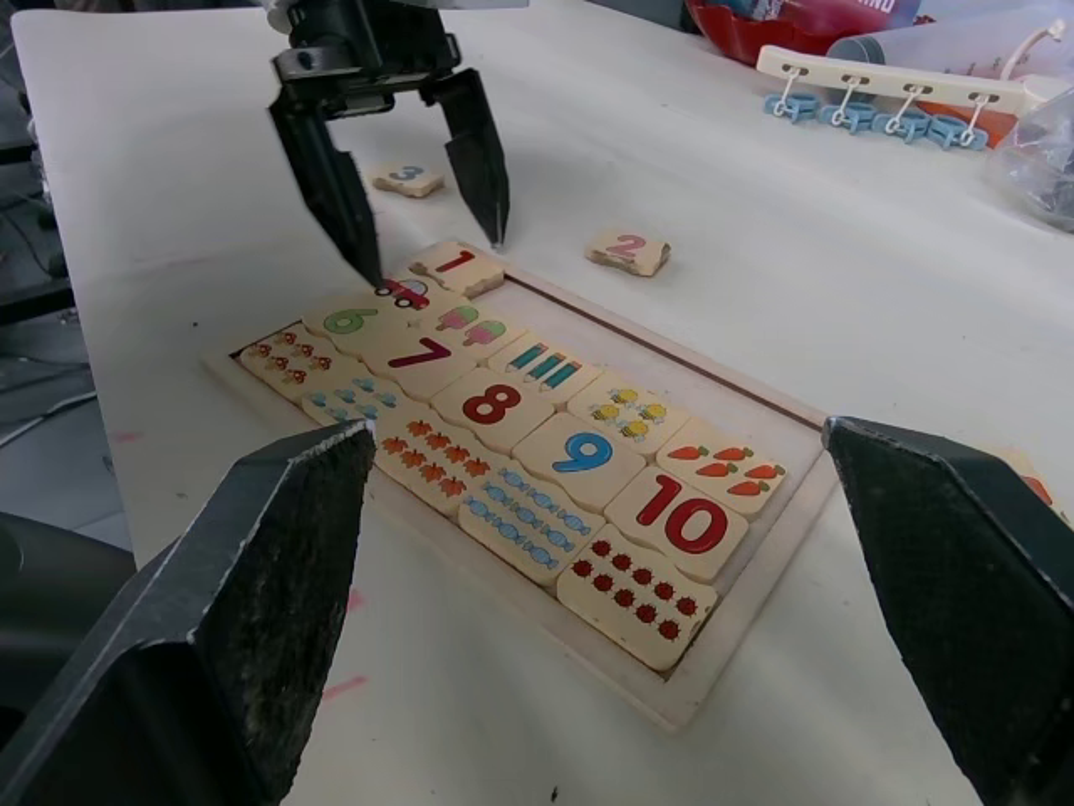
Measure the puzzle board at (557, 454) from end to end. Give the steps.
Real size ≈ 15.8 cm
Endpoints: (376, 342), (771, 588)
Size in the image = √((771 − 376)² + (588 − 342)²) = 465 px
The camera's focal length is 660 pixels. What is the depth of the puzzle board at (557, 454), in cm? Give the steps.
Depth = focal length × real size / size in the image = 660 × 15.8 / 465 = 22.4 cm
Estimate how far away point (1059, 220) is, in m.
0.355
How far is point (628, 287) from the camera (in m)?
0.288
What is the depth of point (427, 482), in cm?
19.5
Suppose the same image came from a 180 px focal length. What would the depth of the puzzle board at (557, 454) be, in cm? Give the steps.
Depth = focal length × real size / size in the image = 180 × 15.8 / 465 = 6.1 cm
